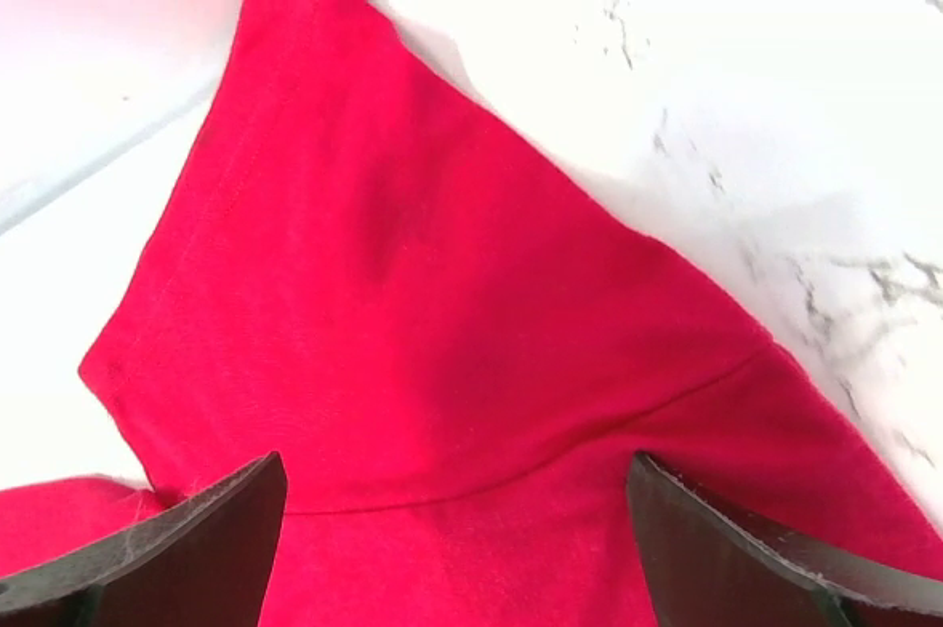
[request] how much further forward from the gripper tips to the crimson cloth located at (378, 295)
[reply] 5.5 cm in the pointing direction.
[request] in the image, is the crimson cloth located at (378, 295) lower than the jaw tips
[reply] No.
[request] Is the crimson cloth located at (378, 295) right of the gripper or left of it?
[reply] Confirmed: left.
